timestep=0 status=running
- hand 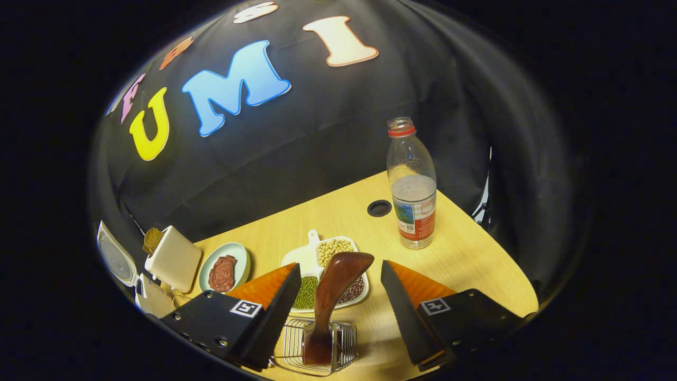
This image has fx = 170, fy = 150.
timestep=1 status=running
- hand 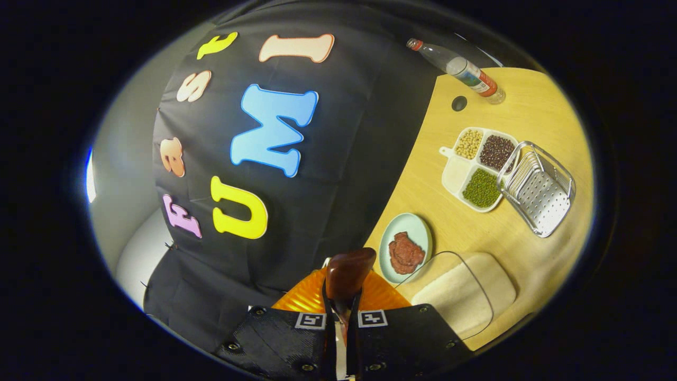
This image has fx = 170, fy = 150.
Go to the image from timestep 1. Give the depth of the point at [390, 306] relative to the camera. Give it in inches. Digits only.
2.8

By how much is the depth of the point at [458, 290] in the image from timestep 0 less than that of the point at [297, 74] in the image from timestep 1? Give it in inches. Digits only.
11.9

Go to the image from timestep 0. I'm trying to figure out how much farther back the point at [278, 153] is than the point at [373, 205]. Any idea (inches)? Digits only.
4.8

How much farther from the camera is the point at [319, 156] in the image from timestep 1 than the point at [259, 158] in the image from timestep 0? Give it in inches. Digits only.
4.1

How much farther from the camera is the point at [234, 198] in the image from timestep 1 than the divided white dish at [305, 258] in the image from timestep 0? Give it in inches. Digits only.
14.0

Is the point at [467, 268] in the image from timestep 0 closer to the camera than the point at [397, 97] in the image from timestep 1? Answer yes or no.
Yes.

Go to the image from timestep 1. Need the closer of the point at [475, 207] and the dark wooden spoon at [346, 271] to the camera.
dark wooden spoon at [346, 271]

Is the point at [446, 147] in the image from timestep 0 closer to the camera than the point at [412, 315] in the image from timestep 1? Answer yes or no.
No.

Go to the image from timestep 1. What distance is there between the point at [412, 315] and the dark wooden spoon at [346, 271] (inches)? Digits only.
1.8

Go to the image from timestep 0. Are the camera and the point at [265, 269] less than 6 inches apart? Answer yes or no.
No.

